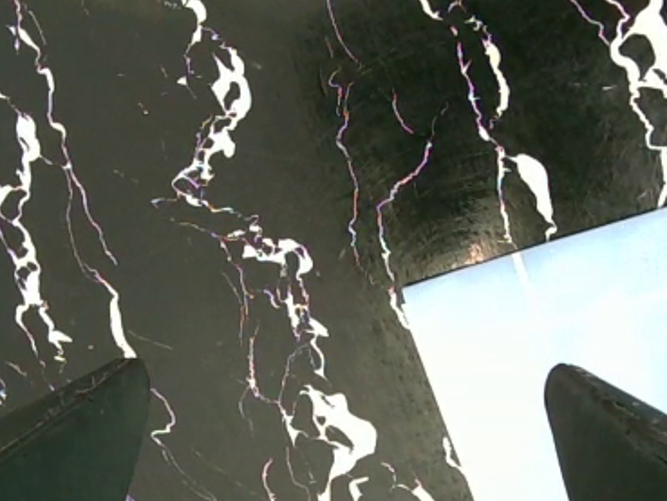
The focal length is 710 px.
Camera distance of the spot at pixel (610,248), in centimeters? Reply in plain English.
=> Measured from the camera, the spot at pixel (610,248) is 24.9 cm away.
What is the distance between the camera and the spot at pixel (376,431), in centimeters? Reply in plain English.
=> Seen from the camera, the spot at pixel (376,431) lies at a depth of 29.5 cm.
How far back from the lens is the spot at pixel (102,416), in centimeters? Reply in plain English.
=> From where the picture was taken, the spot at pixel (102,416) is about 12.3 cm away.
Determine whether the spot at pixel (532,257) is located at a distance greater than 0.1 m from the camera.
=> Yes.
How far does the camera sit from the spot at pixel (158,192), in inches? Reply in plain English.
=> The estimated depth of the spot at pixel (158,192) from the camera is 12.2 in.
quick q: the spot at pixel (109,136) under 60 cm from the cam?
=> Yes.
